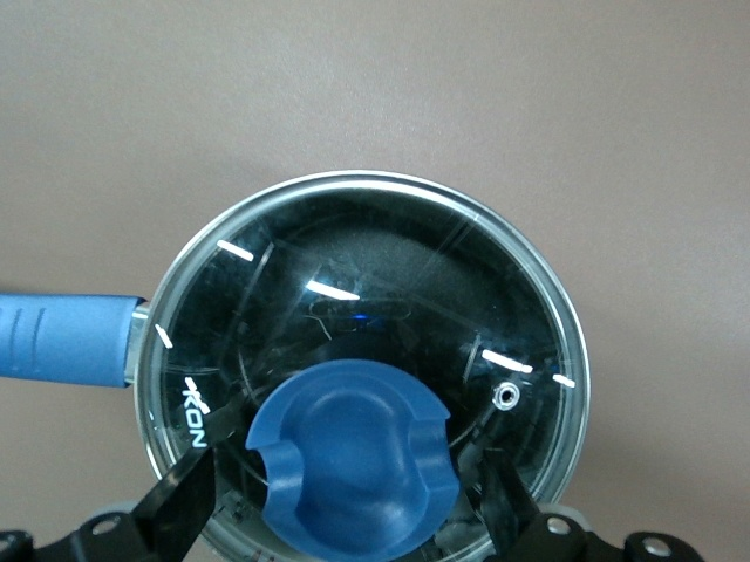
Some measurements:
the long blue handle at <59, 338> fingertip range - 5 inches.
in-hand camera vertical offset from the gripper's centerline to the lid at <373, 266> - Up by 3 inches.
